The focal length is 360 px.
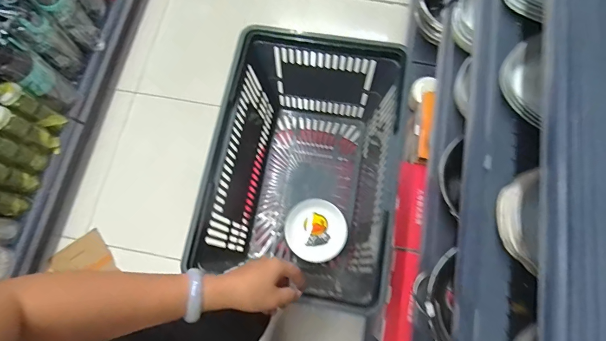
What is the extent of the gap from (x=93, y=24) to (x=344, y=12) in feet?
3.01

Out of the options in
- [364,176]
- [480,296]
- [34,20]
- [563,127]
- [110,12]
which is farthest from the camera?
[110,12]

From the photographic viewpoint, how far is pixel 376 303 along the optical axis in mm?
547

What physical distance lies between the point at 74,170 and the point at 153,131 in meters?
0.32

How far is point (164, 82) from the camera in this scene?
1.51 m

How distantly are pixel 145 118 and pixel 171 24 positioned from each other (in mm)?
399

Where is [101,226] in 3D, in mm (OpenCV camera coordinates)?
(-754, 210, 1343)

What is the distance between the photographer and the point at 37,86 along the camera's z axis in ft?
3.56

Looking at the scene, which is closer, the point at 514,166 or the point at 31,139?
the point at 514,166

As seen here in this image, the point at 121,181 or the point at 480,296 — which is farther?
the point at 121,181

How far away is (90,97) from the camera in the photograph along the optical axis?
1.29m

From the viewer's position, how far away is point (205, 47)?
59.94 inches

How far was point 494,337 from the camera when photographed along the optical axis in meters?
0.53

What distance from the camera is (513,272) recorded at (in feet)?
1.77

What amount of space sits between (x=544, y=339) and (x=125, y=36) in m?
1.55

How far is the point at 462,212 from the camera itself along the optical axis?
613mm

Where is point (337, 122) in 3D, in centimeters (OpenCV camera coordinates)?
(8.3, -11.7, 87.2)

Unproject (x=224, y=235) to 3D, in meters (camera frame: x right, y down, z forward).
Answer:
(-0.149, 0.123, 0.677)

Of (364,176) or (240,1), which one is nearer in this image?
(364,176)

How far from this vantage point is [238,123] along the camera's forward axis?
0.67m

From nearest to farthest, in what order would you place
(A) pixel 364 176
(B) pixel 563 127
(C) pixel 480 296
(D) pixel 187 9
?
(B) pixel 563 127
(C) pixel 480 296
(A) pixel 364 176
(D) pixel 187 9

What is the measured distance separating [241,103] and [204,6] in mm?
987

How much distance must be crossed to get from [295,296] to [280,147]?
1.538ft
